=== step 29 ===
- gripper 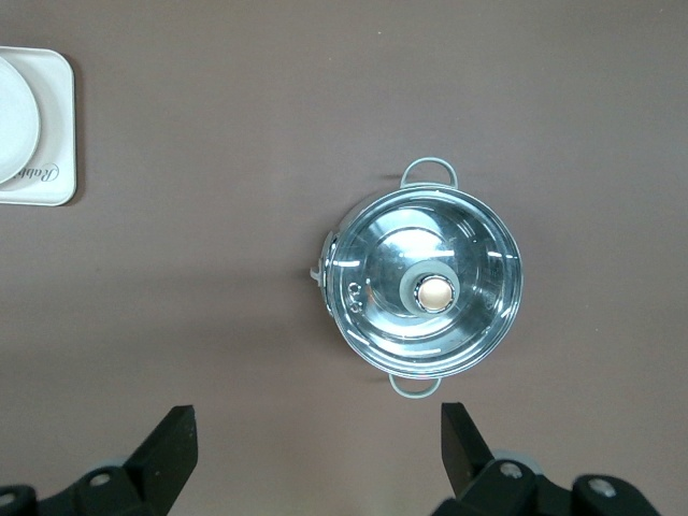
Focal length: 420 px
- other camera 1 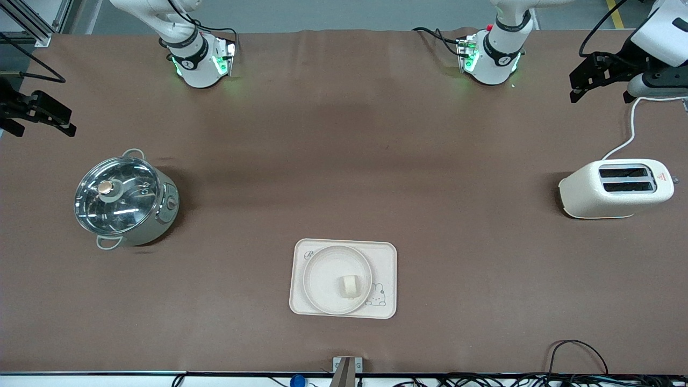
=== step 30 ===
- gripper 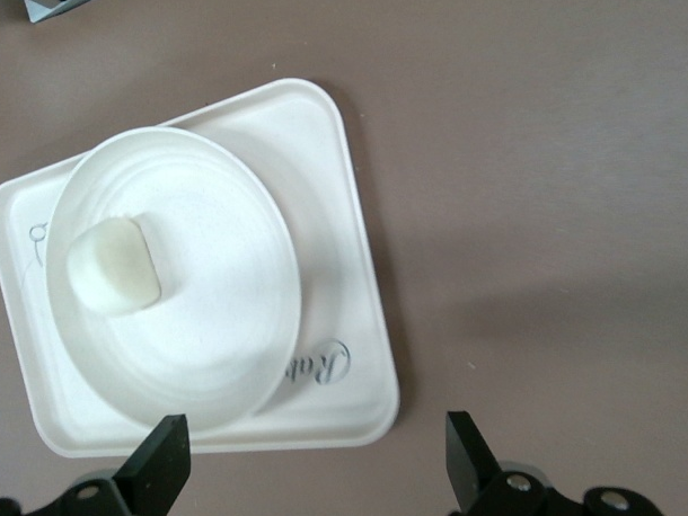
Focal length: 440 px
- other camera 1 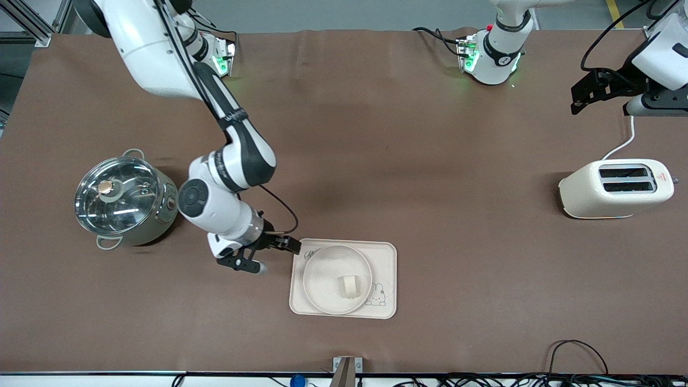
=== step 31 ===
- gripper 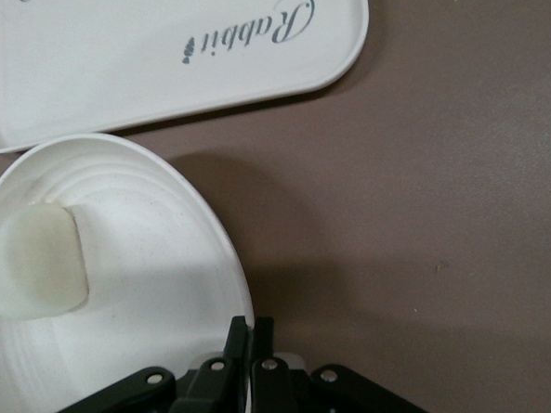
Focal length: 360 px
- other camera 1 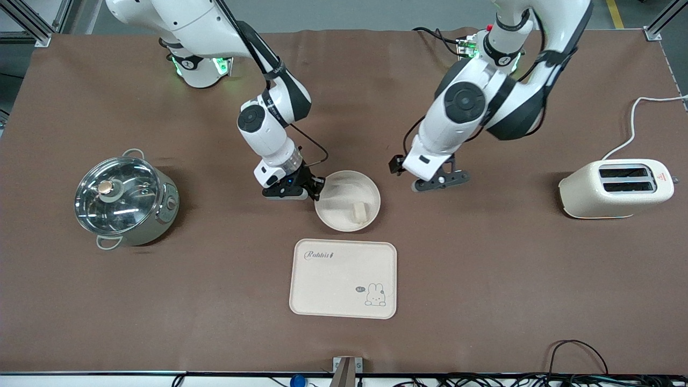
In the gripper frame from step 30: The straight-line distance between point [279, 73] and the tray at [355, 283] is 0.135 metres.
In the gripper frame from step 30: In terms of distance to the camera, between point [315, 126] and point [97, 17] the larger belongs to point [97, 17].
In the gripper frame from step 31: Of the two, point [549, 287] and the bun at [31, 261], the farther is the bun at [31, 261].
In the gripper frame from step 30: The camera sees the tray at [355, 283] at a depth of 0.260 metres.
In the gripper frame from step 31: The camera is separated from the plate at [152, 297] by 0.200 metres.
